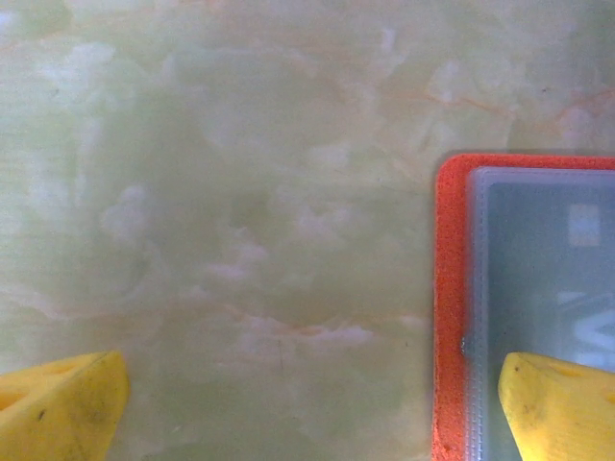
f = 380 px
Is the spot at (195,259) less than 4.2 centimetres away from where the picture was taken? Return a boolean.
False

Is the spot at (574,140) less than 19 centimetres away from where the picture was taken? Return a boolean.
True

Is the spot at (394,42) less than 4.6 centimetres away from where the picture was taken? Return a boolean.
False

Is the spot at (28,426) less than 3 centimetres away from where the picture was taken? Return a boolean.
False

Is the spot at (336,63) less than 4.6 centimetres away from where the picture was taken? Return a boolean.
False

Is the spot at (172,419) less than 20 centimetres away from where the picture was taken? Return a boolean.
True

